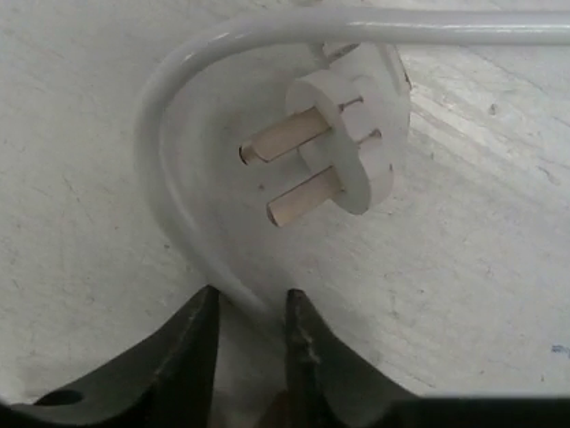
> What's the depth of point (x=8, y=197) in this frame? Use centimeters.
About 14.4 cm from the camera.
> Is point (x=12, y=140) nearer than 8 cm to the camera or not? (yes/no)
no
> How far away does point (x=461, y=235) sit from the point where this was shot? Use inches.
5.7 in.
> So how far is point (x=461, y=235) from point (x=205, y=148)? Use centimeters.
It comes to 7.2 cm.
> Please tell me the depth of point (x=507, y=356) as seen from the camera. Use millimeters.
152 mm or so.
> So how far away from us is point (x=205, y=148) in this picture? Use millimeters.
Estimated at 141 mm.
